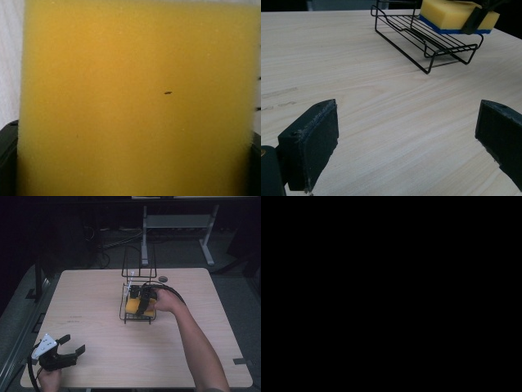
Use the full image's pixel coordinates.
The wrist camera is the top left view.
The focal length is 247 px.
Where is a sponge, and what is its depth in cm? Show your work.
Location: (136, 118)
Edge pixels: (20, 118), (251, 132)
Size in the image = √((251 - 20)² + (132 - 118)²) = 231 px
Actual size ≈ 6.2 cm
Distance from the camera = focal length × actual size / size in the image = 247 × 6.2 / 231 = 6.6 cm
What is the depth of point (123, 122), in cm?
6.0
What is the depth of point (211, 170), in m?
0.06
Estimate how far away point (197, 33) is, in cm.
6.0
